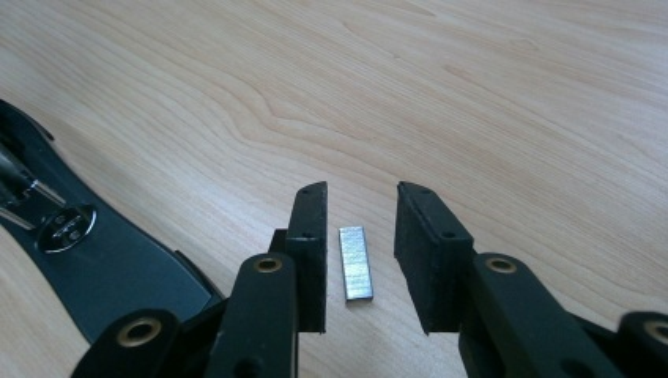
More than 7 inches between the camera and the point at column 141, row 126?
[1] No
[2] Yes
2
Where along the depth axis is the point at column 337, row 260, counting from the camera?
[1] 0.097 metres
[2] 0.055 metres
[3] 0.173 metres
3
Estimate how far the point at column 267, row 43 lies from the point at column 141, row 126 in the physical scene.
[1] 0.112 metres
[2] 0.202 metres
1
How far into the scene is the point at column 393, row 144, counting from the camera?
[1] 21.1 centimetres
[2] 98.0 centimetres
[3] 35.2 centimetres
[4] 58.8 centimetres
1
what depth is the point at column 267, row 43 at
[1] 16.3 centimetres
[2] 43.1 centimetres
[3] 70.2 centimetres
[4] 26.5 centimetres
4
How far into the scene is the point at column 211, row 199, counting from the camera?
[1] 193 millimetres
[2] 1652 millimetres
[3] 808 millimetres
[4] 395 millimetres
1
